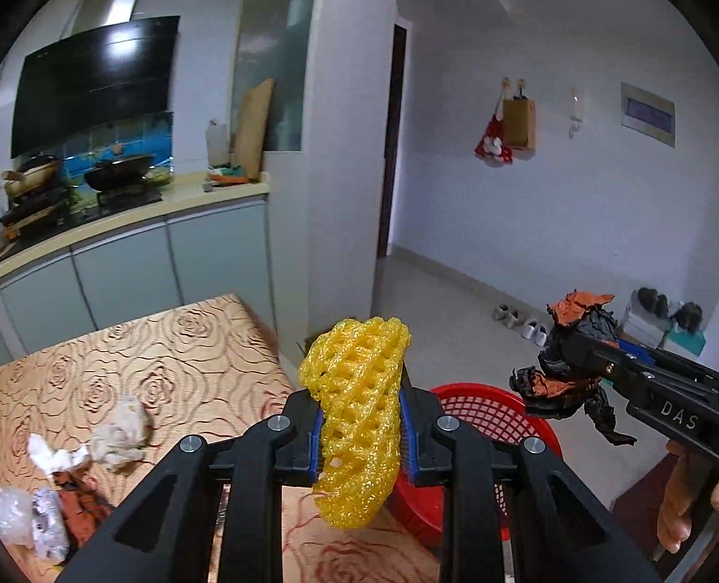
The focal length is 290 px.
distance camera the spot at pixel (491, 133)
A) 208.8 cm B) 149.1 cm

B

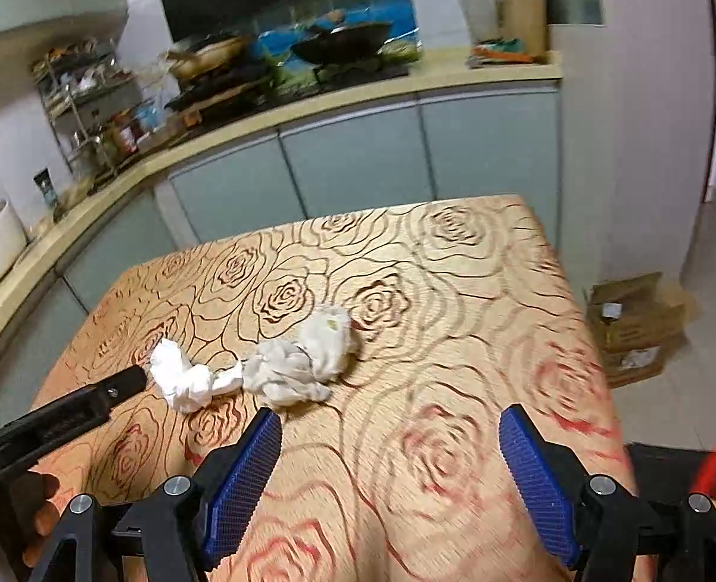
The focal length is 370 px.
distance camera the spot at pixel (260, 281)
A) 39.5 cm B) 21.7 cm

A

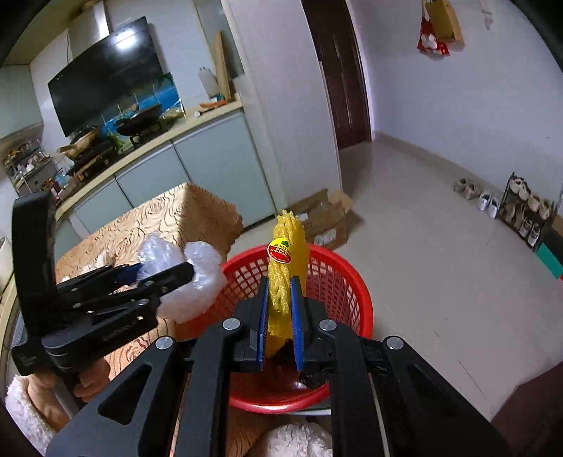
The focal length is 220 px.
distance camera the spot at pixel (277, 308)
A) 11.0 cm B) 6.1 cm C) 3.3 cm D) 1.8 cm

A

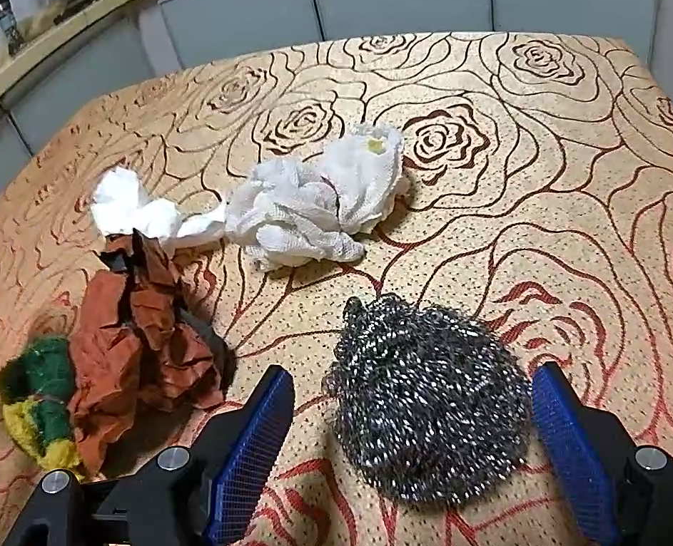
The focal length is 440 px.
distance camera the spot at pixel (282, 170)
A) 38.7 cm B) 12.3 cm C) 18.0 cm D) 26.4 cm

C

